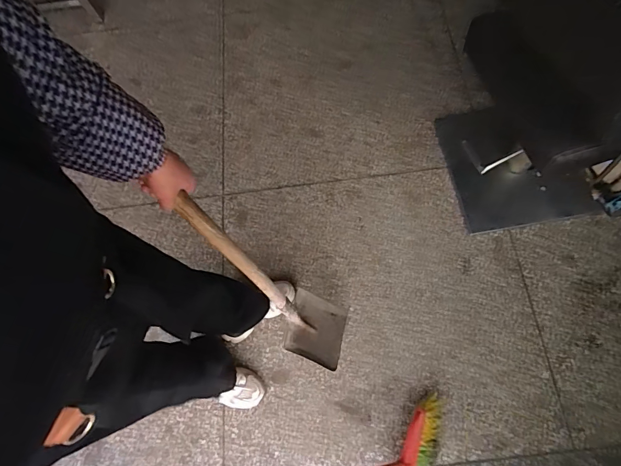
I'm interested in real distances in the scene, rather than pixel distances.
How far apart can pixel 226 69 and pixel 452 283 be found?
1207mm

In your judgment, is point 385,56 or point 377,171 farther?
point 385,56

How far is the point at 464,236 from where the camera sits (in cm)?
121.7

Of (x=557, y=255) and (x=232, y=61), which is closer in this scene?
(x=557, y=255)

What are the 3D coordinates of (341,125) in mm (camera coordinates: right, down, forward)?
(118, -394, 1412)

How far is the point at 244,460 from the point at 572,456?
88.0cm

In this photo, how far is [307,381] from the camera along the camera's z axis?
3.649 ft

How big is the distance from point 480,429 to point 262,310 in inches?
27.15

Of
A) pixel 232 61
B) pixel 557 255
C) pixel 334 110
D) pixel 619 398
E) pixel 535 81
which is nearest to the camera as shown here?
pixel 535 81

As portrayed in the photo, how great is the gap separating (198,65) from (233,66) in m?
0.148

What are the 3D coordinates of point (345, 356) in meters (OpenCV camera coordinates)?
(0.102, 0.362, 1.120)

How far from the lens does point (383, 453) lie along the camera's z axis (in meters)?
1.019

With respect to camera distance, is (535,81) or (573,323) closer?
(535,81)

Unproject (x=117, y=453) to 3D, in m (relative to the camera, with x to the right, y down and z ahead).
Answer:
(-0.529, 0.607, 1.100)

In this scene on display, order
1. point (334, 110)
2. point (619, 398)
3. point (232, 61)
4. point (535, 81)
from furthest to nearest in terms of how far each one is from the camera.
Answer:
point (232, 61), point (334, 110), point (619, 398), point (535, 81)

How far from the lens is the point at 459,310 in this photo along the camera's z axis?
114.2 centimetres

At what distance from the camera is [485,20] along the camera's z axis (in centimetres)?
92.3

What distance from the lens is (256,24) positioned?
1.641 m

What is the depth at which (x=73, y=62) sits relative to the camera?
0.401 metres

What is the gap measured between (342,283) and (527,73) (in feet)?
2.464

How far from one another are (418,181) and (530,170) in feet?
1.205

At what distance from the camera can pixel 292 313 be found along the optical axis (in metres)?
0.941

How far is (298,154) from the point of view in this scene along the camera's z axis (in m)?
1.387
